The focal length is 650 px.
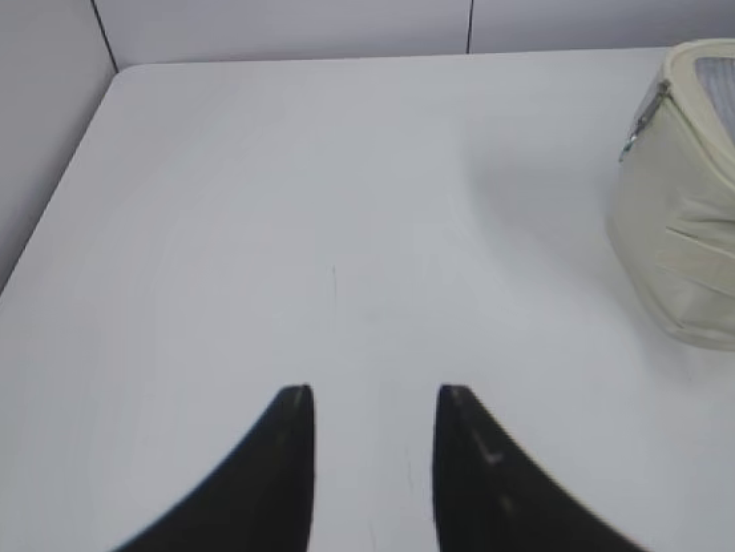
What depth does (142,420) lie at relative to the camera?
1.327 feet

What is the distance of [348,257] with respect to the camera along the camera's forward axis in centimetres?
49.4

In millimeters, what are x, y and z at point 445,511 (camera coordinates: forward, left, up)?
(106, -12, -37)

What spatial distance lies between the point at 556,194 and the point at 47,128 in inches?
17.65

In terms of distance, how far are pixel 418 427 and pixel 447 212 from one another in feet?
0.639

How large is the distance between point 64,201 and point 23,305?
0.375ft

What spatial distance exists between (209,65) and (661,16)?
1.612ft

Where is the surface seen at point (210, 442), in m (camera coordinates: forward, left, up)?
(0.394, 0.094, -0.099)

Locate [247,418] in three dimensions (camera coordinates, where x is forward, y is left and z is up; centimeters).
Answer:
(40.3, 7.3, -8.7)

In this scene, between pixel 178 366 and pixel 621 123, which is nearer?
pixel 178 366

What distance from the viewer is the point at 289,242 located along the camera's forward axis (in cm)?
50.6

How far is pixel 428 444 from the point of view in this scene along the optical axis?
389 mm

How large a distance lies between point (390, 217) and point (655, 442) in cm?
24.7

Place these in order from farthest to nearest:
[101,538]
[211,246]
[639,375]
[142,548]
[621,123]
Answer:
[621,123], [211,246], [639,375], [101,538], [142,548]

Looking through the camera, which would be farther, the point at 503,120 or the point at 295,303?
the point at 503,120

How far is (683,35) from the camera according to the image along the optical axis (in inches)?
28.67

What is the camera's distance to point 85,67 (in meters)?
0.652

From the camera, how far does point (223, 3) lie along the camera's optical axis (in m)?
0.672

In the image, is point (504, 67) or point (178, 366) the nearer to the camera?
point (178, 366)

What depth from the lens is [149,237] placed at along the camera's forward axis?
0.514m

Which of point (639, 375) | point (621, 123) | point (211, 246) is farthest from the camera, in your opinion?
point (621, 123)

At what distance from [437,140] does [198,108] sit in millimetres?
239

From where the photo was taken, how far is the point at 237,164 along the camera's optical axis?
1.889 feet
